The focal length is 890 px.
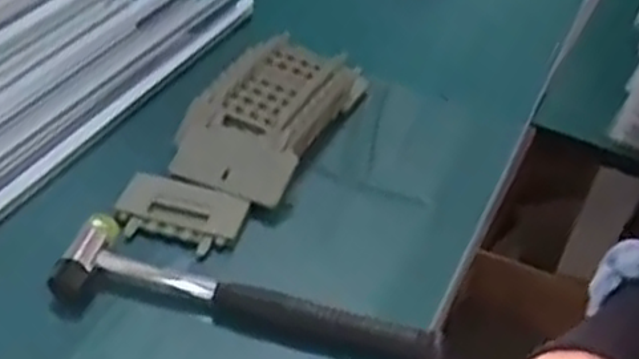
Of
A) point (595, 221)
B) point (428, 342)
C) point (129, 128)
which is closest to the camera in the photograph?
point (428, 342)

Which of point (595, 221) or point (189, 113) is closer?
point (189, 113)

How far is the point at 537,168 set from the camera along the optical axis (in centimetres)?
116.9

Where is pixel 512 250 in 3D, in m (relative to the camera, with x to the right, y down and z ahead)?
(0.279, 0.104, 1.316)

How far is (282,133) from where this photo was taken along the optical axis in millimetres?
642

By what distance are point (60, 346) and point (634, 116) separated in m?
0.55

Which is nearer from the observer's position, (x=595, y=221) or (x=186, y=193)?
(x=186, y=193)

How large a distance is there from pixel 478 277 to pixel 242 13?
35.0 cm

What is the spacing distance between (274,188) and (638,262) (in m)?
0.34

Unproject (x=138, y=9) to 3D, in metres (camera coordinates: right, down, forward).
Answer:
(-0.153, -0.143, 0.752)

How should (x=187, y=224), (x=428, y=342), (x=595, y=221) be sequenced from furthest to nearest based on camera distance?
1. (x=595, y=221)
2. (x=187, y=224)
3. (x=428, y=342)

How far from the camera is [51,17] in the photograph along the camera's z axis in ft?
2.31

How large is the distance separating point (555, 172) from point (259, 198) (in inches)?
24.94

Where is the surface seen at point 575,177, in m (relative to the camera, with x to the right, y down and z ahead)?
(0.318, -0.002, 1.141)

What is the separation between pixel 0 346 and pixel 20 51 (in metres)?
0.30

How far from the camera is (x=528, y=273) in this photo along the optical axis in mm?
898

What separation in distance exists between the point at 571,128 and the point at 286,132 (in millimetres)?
238

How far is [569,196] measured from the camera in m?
1.19

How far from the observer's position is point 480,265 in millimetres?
899

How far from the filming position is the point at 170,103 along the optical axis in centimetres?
67.0

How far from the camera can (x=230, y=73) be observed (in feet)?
2.30

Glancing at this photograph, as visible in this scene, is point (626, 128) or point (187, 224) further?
point (626, 128)

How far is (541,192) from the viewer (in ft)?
3.96
